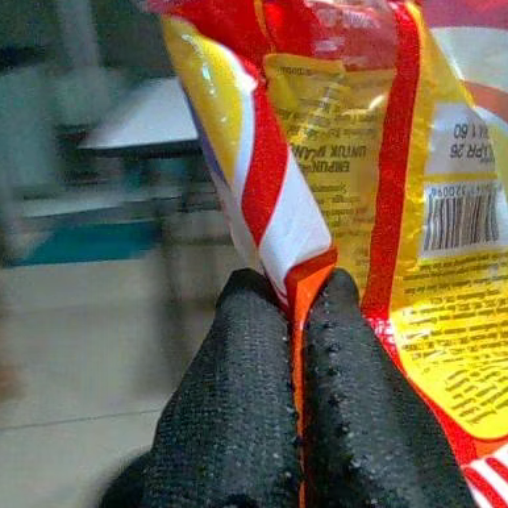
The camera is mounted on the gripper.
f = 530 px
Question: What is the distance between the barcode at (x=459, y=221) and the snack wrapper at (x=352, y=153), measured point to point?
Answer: 36 mm

